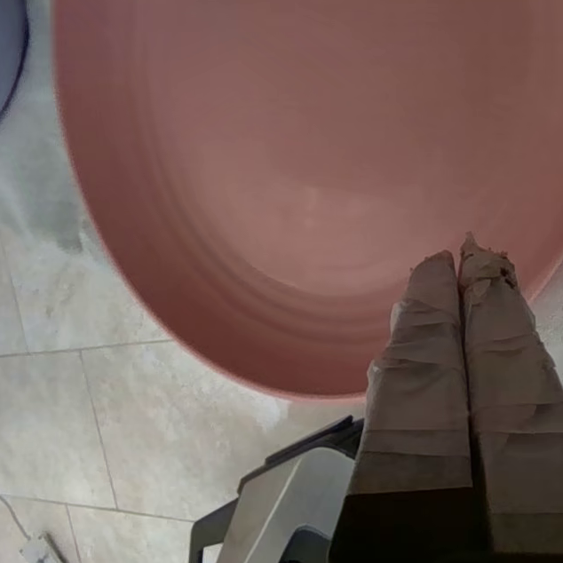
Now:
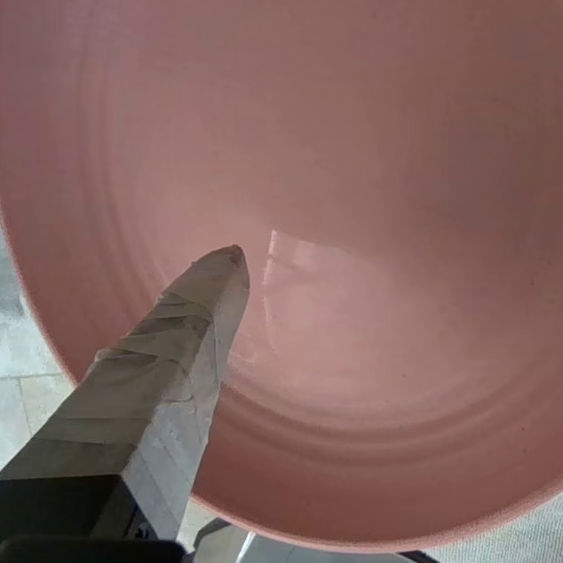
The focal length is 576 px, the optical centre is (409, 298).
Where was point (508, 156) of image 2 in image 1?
[468, 72]
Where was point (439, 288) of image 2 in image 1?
[416, 190]
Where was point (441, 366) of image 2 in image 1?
[420, 258]
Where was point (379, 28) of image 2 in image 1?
out of view
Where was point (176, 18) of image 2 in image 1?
out of view
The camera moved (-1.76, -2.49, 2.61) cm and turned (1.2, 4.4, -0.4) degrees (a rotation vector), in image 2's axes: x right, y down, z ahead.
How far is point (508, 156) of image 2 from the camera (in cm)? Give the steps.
Same point in image 1: (468, 72)
Lens distortion: small
With the camera's turn undone = (468, 72) rotated by (-1.2, -4.4, 0.4) degrees = (425, 87)
Parallax in x = 425 - 508 = -83 px
Pixels from centre = 425 - 409 = 16 px
Depth = (focal length × move right - pixels from centre × move ahead) / parallax = (576 × (-1.76) - 16 × 2.61) / (-83) = (-1013.76 - 41.76) / (-83) = -1055.52 / (-83) = 12.7 cm
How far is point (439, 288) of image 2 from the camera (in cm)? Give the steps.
Same point in image 1: (416, 190)
Lens distortion: small
With the camera's turn undone = (416, 190) rotated by (-1.2, -4.4, 0.4) degrees = (372, 202)
Parallax in y = 202 - 288 = -86 px
Pixels from centre = 202 - 298 = -96 px
Depth = (focal length × move down - pixels from centre × move ahead) / parallax = (576 × (-2.49) - (-96) × 2.61) / (-86) = (-1434.24 - (-250.56)) / (-86) = -1183.68 / (-86) = 13.8 cm
